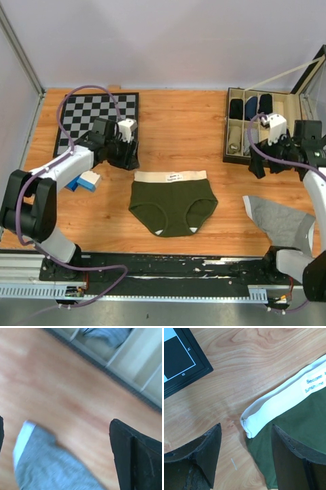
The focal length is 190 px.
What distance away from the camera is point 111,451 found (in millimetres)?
333

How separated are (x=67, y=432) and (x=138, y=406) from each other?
0.123 metres

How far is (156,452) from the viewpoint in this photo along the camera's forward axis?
0.081 meters

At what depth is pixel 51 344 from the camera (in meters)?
0.294

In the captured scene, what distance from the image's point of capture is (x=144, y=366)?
308 mm

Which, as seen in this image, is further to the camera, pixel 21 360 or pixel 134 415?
pixel 134 415

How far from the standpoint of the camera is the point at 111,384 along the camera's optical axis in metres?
0.313

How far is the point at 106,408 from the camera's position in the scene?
0.319m

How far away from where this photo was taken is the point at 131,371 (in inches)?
12.08

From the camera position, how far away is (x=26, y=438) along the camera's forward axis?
297 millimetres

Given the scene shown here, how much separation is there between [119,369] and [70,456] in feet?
0.519

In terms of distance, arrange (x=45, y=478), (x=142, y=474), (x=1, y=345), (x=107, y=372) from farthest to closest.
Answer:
(x=45, y=478) → (x=1, y=345) → (x=107, y=372) → (x=142, y=474)

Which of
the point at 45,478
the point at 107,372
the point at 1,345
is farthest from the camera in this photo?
the point at 45,478

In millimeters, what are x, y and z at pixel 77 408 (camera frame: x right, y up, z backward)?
(-7, 2, -315)

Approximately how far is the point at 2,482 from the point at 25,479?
0.165 ft

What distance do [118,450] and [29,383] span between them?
215 millimetres

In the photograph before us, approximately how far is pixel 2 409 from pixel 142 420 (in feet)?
0.749

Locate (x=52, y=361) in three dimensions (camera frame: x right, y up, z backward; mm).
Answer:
(-44, 74, -298)

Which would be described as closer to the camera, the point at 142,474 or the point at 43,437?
the point at 142,474

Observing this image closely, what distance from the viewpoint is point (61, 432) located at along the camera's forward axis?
0.319 m

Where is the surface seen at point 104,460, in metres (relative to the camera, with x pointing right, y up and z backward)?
(0.038, -0.087, -0.334)

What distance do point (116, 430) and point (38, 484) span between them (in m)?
0.233

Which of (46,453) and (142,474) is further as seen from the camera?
(46,453)
